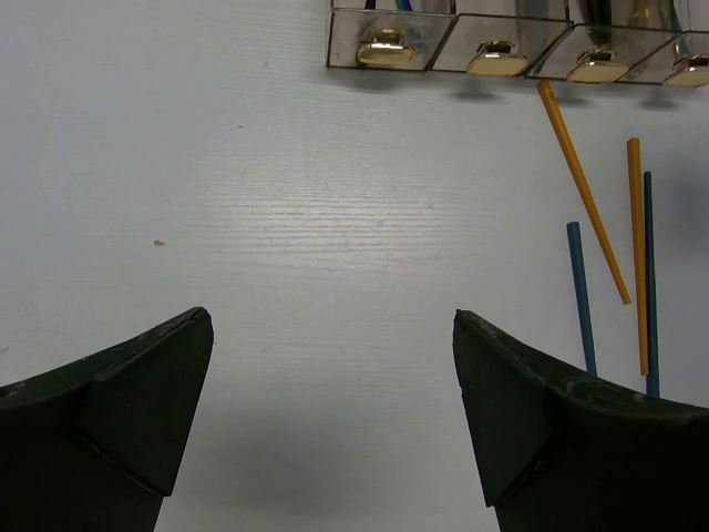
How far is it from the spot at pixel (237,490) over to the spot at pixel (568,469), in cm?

27.4 centimeters

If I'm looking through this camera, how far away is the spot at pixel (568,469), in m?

0.071 meters

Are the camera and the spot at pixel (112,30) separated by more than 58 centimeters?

no

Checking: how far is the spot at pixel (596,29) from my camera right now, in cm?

28.5 centimeters

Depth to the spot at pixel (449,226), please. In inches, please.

12.9 inches

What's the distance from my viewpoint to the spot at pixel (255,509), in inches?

11.5 inches

